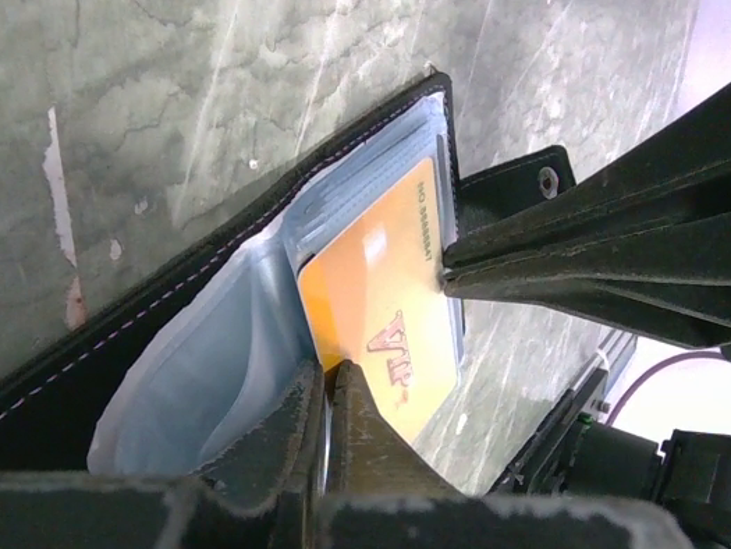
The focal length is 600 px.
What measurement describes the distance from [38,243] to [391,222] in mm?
81

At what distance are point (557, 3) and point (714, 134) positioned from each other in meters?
0.152

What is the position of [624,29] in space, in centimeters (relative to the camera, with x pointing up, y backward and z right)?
(13.9, -34.9, 14.8)

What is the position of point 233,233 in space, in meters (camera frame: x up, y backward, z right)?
(0.008, -0.124, -0.027)

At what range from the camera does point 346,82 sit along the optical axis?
149 millimetres

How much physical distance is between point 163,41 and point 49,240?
0.039m

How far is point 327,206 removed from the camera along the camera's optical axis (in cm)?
13.8

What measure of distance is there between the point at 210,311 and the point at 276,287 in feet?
0.055

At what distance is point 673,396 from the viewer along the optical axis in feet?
2.280

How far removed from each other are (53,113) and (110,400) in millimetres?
49

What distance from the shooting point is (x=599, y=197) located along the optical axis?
0.144 meters

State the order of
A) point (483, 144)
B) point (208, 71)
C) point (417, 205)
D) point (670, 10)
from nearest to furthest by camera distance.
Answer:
1. point (208, 71)
2. point (417, 205)
3. point (483, 144)
4. point (670, 10)

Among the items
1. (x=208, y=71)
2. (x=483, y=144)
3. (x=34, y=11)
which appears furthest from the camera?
(x=483, y=144)

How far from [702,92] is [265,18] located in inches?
23.77

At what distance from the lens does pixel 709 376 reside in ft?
2.192

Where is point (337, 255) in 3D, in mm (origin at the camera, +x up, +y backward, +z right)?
(4, -135, -6)

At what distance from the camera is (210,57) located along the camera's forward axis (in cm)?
11.4

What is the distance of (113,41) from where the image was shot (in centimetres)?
9.7

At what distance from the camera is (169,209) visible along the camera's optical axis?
11.3 cm

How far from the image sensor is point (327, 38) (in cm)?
14.0

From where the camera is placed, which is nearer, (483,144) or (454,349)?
(454,349)

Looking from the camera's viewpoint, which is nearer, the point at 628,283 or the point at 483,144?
the point at 628,283
